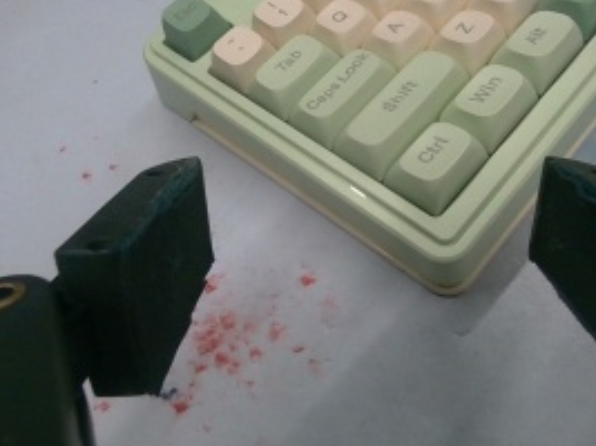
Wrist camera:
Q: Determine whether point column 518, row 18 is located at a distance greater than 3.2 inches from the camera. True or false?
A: True
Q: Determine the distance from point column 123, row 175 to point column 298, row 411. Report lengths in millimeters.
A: Approximately 118 millimeters
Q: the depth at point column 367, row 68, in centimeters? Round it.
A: Approximately 14 centimeters
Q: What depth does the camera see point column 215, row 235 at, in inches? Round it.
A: Approximately 7 inches
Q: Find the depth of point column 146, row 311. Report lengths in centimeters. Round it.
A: Approximately 8 centimeters
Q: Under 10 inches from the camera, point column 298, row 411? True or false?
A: True
